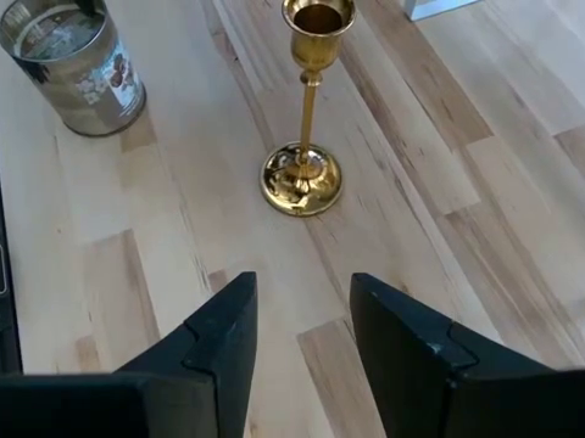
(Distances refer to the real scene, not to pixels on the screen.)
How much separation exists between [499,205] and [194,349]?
1.025ft

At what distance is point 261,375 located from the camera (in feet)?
0.867

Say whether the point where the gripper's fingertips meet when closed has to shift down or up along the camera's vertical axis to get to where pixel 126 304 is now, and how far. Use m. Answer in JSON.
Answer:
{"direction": "down", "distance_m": 0.044}

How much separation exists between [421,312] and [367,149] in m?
0.268

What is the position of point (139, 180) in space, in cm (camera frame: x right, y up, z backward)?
(-12.6, 3.2, -31.9)

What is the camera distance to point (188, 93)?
13.92 inches

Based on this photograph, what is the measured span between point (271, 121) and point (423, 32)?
7.07 inches

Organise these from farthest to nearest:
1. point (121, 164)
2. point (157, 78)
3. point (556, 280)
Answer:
1. point (157, 78)
2. point (121, 164)
3. point (556, 280)

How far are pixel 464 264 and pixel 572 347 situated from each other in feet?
0.284

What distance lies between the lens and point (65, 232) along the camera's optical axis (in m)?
0.299

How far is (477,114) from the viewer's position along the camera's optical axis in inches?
13.82

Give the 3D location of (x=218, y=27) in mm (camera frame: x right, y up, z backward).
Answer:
(-73, 189, -385)

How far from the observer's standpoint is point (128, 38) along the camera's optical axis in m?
0.378

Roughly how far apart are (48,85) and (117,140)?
0.069 meters

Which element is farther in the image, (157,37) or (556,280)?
(157,37)

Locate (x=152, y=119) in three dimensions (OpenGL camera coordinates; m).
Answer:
(-0.123, 0.088, -0.342)

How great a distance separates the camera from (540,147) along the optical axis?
339 millimetres

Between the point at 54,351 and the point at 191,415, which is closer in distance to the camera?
the point at 191,415

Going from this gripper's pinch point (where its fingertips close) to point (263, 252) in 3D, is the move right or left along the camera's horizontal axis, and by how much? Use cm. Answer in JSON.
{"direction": "left", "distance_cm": 2.7}

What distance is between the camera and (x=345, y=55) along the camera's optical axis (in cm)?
37.4

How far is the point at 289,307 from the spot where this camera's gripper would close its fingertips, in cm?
17.9

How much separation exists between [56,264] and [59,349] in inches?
2.50

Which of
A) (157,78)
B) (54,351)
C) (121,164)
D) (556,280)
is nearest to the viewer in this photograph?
(54,351)

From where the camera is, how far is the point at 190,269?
0.291 meters

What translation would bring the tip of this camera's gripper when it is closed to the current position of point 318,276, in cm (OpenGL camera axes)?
(1.4, -2.4, -18.2)

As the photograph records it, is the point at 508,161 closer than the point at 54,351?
No

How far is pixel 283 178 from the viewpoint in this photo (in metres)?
0.308
